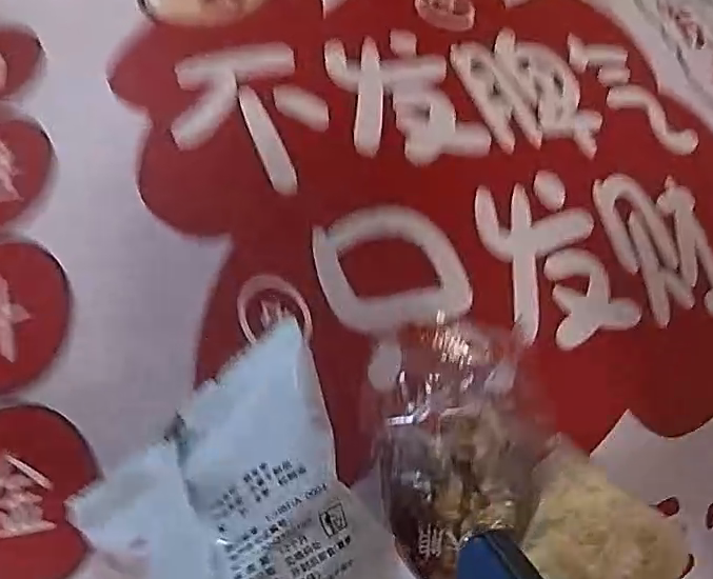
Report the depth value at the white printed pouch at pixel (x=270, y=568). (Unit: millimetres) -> about 135 millimetres
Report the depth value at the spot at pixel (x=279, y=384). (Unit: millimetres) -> about 158 millimetres
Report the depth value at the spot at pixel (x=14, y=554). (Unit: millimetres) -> about 167 millimetres
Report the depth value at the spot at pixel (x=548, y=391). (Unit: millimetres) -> about 234 millimetres
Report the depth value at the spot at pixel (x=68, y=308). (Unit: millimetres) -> about 209 millimetres
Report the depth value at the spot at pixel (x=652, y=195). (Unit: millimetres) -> about 297 millimetres
